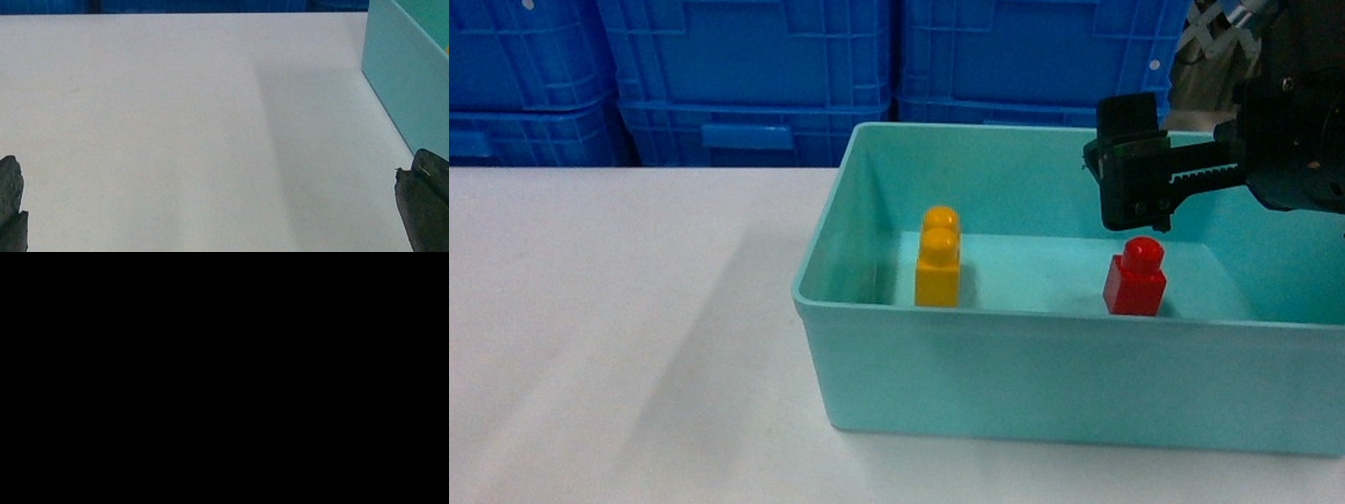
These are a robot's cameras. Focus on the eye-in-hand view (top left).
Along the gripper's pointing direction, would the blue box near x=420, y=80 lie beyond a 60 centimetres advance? nope
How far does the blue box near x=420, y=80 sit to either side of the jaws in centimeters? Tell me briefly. Approximately 18.3 centimetres to the right.
